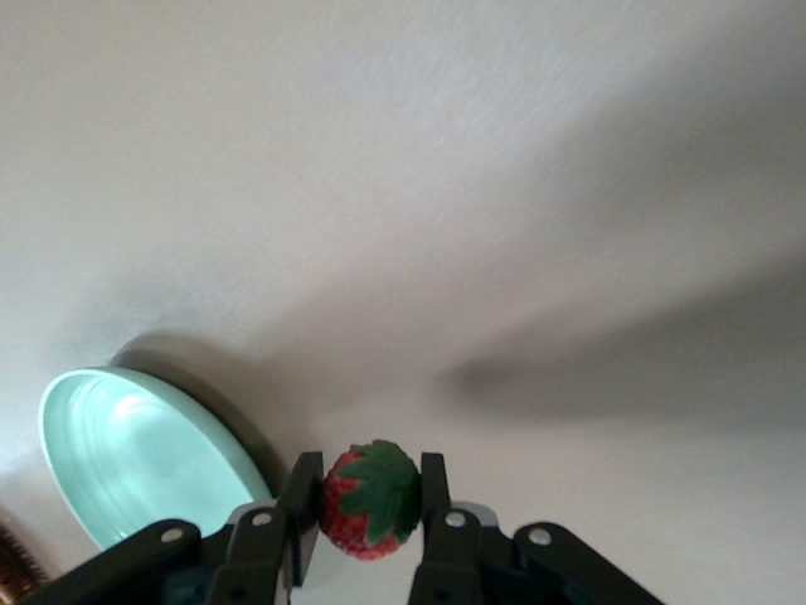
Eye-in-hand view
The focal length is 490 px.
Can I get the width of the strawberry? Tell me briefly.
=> My estimate is 2.9 centimetres.
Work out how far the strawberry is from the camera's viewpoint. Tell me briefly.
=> 13.7 centimetres, roughly.
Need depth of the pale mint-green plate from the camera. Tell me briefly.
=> It's roughly 35.3 centimetres from the lens.
